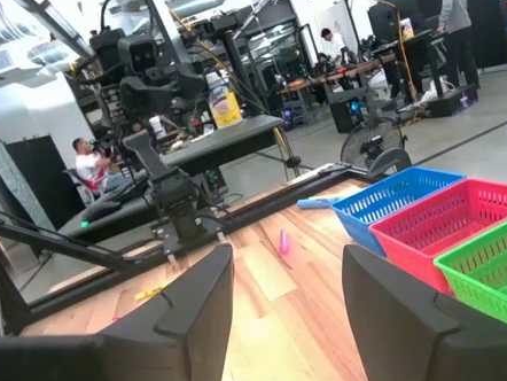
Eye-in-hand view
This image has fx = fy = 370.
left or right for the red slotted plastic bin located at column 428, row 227 right
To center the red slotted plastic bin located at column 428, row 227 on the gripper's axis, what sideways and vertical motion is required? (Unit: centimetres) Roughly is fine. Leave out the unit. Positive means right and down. [20, 14]
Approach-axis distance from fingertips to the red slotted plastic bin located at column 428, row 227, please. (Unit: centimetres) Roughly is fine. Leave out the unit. 32
